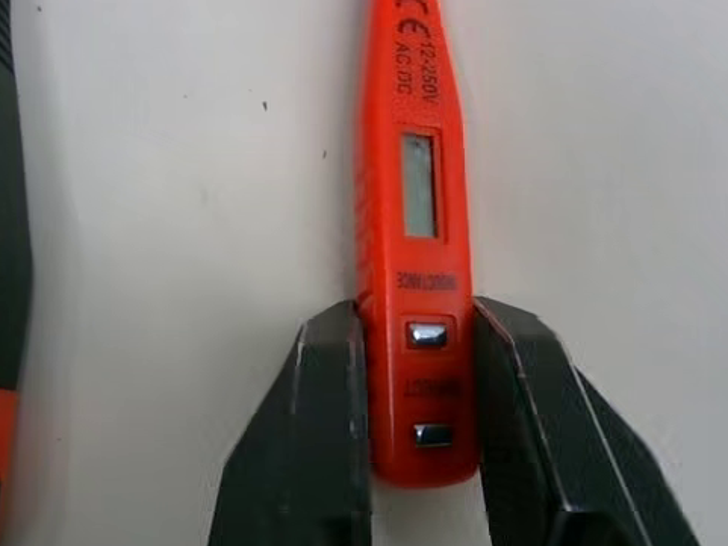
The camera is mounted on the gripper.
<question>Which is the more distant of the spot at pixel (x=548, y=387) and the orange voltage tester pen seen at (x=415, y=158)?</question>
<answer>The orange voltage tester pen seen at (x=415, y=158) is the farther one.</answer>
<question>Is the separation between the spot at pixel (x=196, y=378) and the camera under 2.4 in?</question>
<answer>no</answer>
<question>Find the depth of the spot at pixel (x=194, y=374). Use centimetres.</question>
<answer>Looks like 10.1 cm.</answer>
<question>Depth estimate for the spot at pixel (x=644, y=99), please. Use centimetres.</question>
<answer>Roughly 11.1 cm.</answer>
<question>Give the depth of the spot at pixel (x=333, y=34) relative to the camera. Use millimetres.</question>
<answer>Approximately 112 mm.</answer>
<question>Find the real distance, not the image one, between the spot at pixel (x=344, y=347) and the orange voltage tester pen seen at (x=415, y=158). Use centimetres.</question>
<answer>Somewhere around 3.6 cm.</answer>
